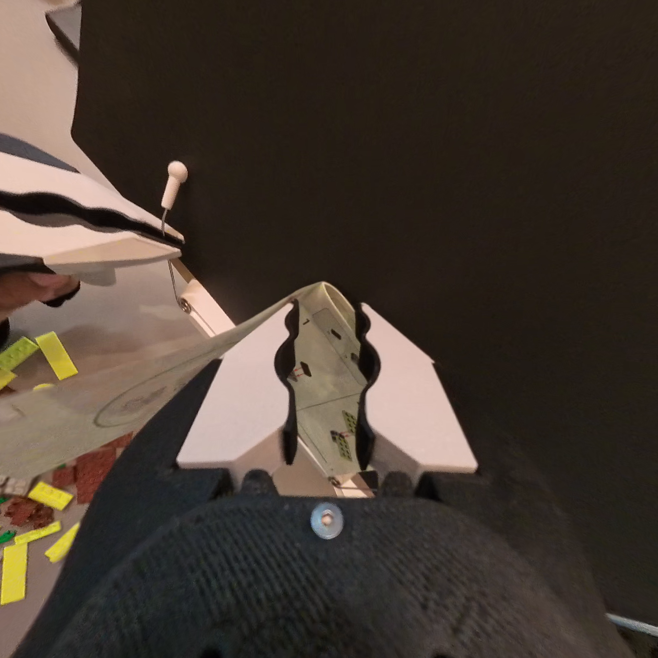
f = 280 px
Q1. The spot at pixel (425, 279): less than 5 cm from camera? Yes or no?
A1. no

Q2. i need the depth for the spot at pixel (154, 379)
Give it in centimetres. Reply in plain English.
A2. Looks like 14.8 cm.

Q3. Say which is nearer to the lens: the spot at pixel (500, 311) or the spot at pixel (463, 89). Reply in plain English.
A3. The spot at pixel (463, 89) sits closer.

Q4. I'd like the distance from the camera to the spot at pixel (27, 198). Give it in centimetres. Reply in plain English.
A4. Roughly 15.2 cm from the viewpoint.

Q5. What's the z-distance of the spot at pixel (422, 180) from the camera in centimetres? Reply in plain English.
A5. 10.3 cm, roughly.

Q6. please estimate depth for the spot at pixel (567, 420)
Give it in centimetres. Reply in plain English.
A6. About 11.1 cm.

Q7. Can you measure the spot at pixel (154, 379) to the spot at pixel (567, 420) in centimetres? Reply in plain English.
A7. Looks like 19.3 cm.

